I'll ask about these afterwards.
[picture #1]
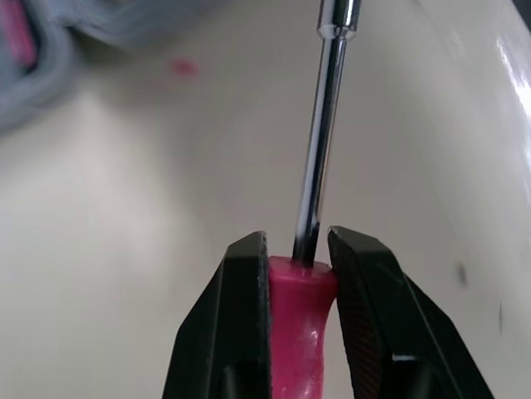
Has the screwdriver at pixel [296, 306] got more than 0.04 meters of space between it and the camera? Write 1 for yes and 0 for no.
1
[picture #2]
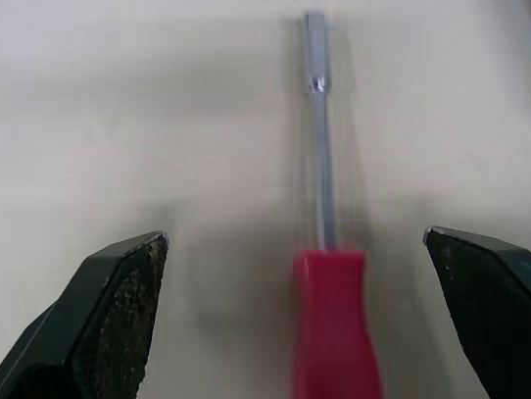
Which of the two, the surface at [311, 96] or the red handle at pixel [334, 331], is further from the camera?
surface at [311, 96]
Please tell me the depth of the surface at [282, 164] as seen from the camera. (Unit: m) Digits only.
0.115
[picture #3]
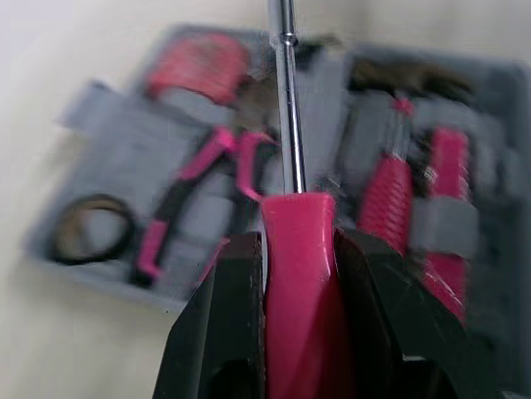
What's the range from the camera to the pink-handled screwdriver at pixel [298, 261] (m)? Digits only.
0.083
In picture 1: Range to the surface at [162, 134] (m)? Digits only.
0.151
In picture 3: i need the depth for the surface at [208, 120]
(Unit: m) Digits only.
0.230
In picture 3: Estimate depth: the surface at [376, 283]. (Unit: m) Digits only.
0.067
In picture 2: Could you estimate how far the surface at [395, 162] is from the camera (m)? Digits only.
0.114
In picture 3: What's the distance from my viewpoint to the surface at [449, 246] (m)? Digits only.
0.173
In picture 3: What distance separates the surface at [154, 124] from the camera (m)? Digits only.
0.234
